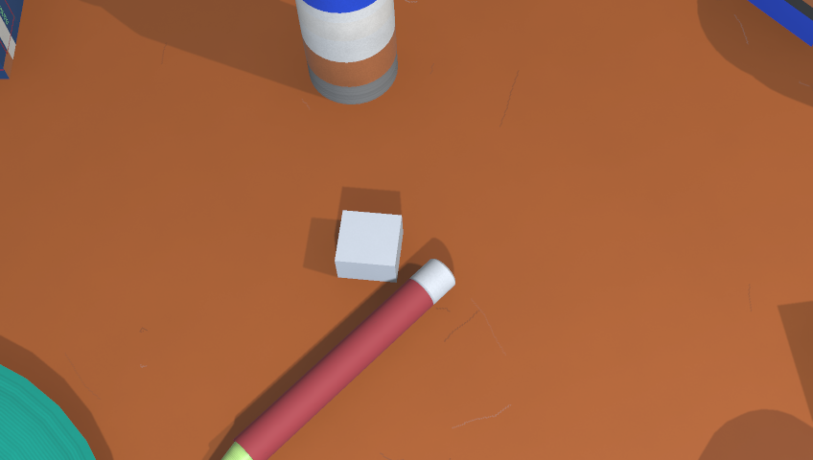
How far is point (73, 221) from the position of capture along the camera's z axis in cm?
54.6

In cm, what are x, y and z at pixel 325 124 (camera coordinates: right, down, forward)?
(-3.9, -5.2, 56.7)

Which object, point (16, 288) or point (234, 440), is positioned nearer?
point (234, 440)

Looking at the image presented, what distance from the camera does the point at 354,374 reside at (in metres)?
0.495

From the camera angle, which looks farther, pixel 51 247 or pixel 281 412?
pixel 51 247

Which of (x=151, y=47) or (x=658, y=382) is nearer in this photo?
(x=658, y=382)

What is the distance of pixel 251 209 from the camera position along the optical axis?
0.546 meters

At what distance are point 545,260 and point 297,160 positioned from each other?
12.8cm

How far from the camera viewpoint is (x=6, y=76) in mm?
583

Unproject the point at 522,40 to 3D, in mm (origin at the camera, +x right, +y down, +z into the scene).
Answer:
(59, -95, 586)

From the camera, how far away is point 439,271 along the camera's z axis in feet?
1.673

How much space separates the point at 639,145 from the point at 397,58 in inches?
4.94

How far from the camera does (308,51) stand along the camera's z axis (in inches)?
21.68

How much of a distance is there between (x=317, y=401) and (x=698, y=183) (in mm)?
205

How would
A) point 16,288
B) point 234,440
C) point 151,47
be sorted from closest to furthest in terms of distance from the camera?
point 234,440 < point 16,288 < point 151,47

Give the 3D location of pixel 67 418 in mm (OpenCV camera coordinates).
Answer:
(-141, 78, 485)

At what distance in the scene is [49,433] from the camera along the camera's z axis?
0.483 metres

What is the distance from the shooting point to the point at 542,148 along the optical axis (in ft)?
1.825

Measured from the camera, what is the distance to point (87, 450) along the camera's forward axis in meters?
0.478

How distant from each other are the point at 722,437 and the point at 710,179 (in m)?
0.125

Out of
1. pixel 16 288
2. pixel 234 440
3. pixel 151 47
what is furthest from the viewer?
pixel 151 47

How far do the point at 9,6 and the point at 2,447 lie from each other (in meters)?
0.230
